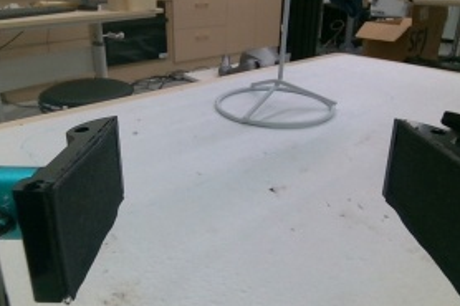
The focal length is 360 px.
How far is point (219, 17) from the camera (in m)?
3.217
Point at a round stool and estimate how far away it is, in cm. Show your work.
Pixel: (78, 93)
Endpoints: (39, 100), (127, 83)
Span in pixels = sqrt((127 - 39)**2 + (100 - 83)**2) = 90 px
True span ~ 29.6 cm
Depth = focal length * true span / span in pixels = 360 * 29.6 / 90 = 118.4 cm
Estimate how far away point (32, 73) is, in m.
1.742
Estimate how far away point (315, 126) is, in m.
0.364
